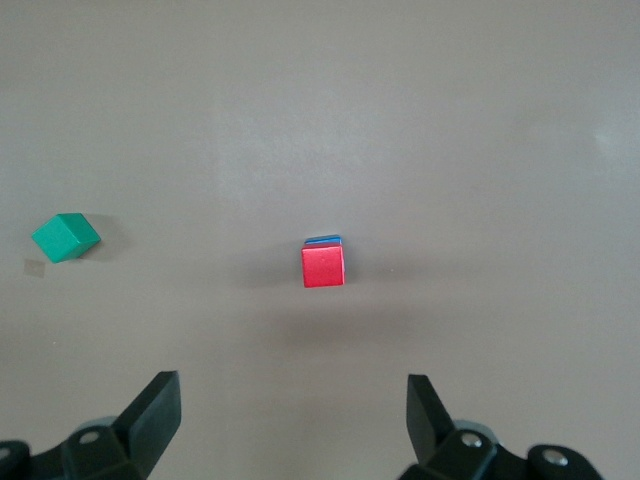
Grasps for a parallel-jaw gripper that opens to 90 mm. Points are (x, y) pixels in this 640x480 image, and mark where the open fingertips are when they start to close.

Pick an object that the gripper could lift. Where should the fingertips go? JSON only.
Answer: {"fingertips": [[295, 265], [350, 260]]}

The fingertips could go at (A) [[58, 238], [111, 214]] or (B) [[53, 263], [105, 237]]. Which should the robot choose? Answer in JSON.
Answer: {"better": "B", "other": "finger_hits_object"}

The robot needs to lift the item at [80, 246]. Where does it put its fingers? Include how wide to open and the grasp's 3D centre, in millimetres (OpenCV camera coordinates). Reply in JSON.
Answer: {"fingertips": [[50, 215], [92, 256]], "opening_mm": 80, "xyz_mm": [-355, -7, 542]}

